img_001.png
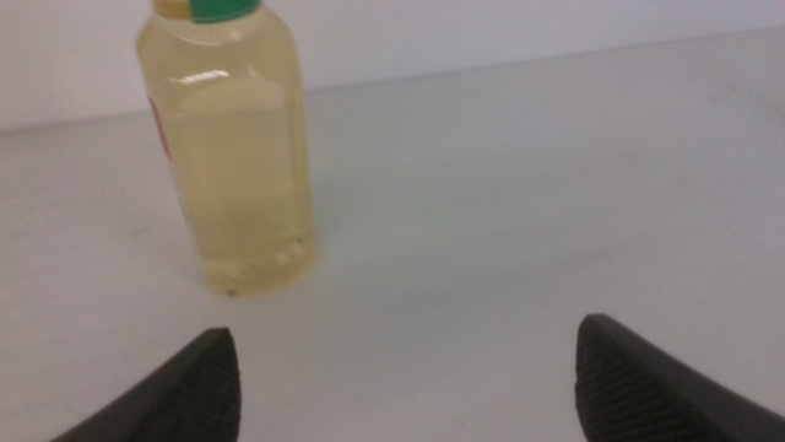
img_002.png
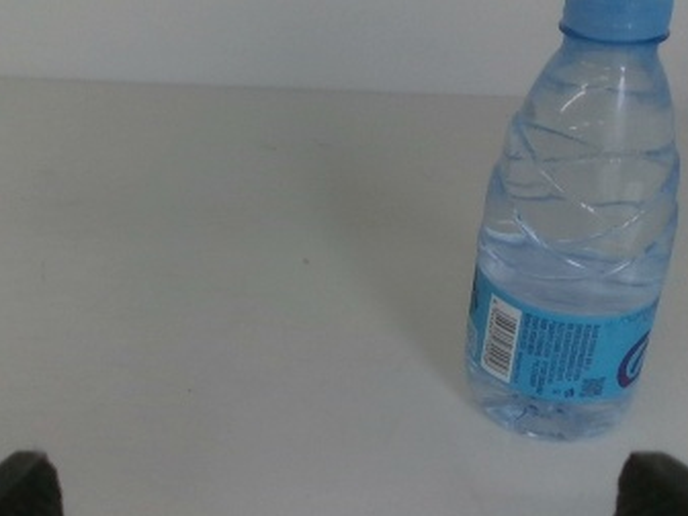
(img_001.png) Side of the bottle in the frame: left.
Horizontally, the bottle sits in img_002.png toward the right.
